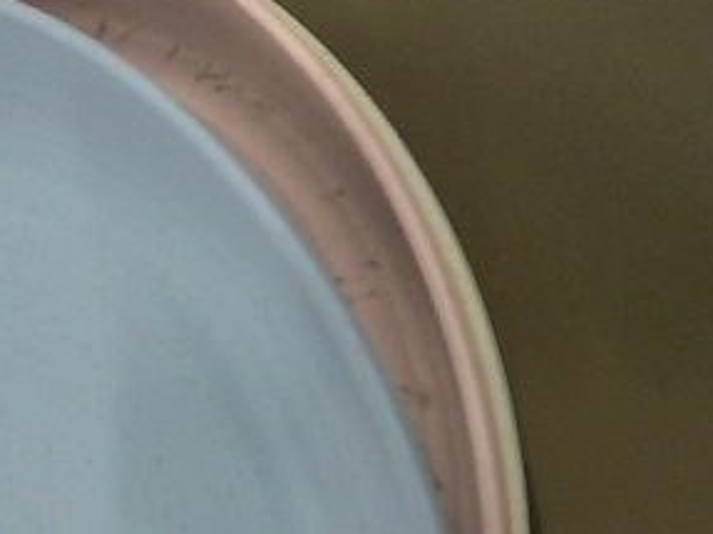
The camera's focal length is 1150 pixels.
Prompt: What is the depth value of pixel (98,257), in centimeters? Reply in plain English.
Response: The z-distance from the camera to pixel (98,257) is 20.4 centimeters.

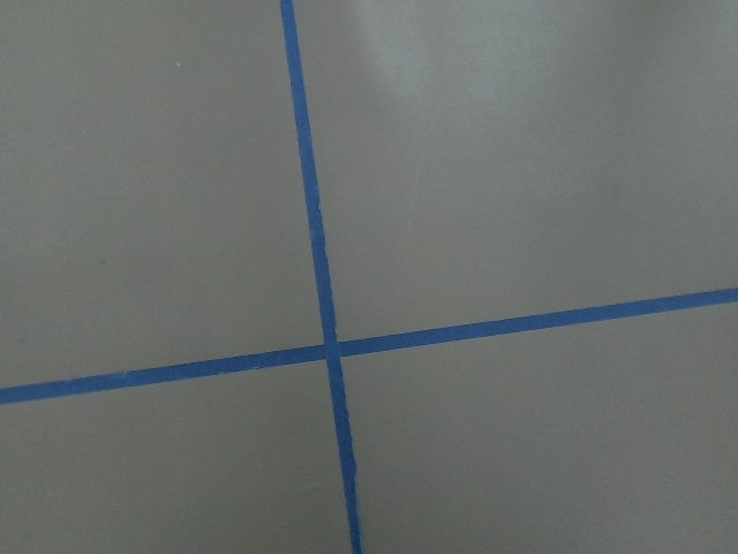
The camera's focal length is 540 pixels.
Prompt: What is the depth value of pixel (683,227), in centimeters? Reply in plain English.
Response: The z-distance from the camera to pixel (683,227) is 38.8 centimeters.

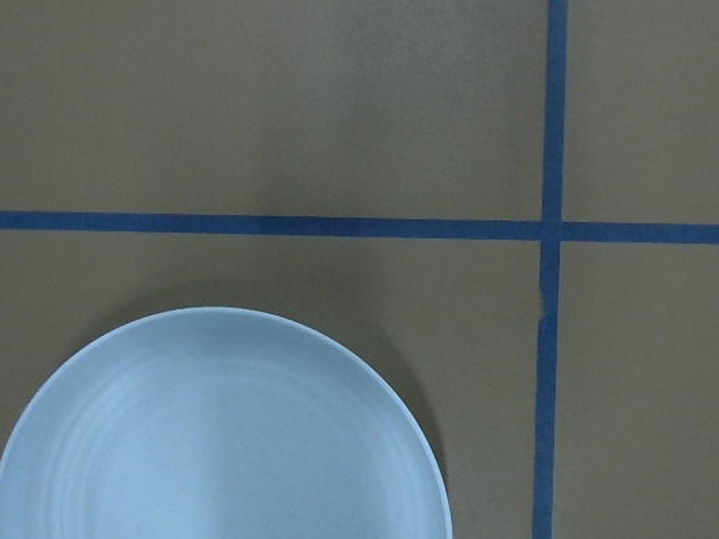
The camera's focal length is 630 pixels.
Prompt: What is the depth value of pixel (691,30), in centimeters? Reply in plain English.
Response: The z-distance from the camera to pixel (691,30) is 31.8 centimeters.

